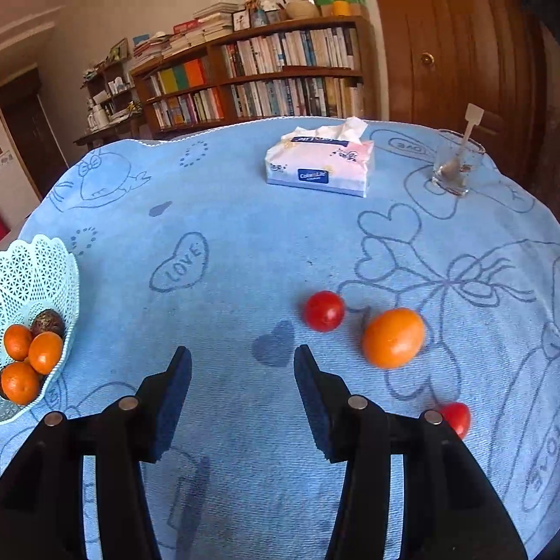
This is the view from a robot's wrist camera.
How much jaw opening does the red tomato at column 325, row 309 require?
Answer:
~28mm
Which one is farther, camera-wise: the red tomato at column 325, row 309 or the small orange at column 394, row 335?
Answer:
the red tomato
